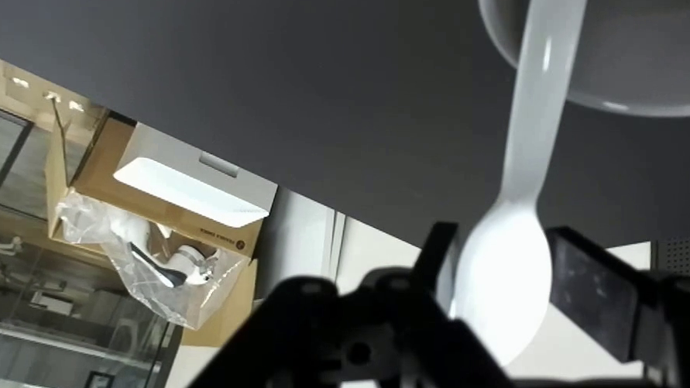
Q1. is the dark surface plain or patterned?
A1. plain

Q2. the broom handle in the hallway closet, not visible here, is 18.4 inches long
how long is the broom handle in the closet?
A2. 18.4 inches

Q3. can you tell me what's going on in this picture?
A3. a black gripper is by a white spoon at a dark surface, with part of a pale round dish at the top and an open cardboard box off to the left.

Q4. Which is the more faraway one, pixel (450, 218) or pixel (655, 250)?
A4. pixel (655, 250)

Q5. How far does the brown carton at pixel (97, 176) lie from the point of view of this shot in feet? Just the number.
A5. 5.7

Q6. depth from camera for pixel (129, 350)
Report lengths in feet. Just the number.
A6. 16.0

